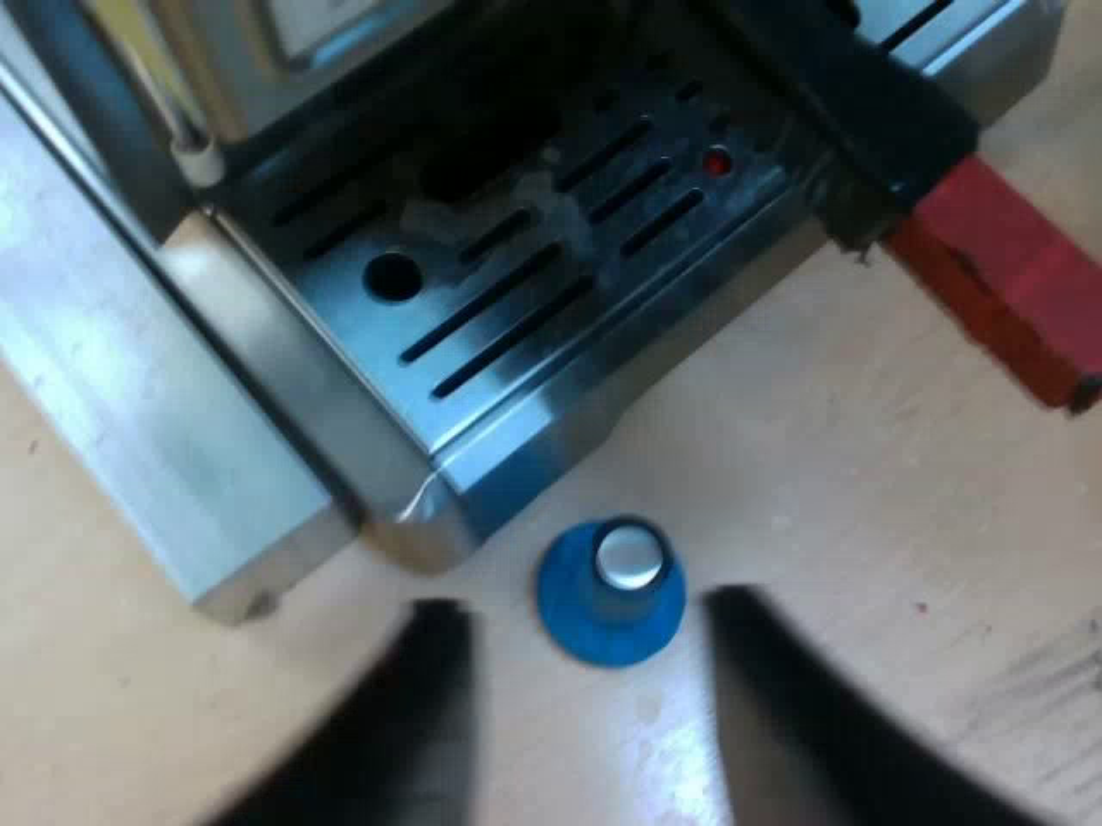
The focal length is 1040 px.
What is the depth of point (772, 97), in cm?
20.1
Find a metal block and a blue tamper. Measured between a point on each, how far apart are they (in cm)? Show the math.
Metal block: pixel (155, 448), depth ≈ 31.6 cm
Blue tamper: pixel (612, 591), depth ≈ 29.3 cm
Difference in the image plane ≈ 14.2 cm
Depth difference = 31.6 - 29.3 = 2.3 cm
Total distance = √(difference in the image plane² + depth difference²) = √(14.2² + 2.3²) = 14.4 cm
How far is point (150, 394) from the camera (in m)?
0.321
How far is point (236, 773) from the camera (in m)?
0.337
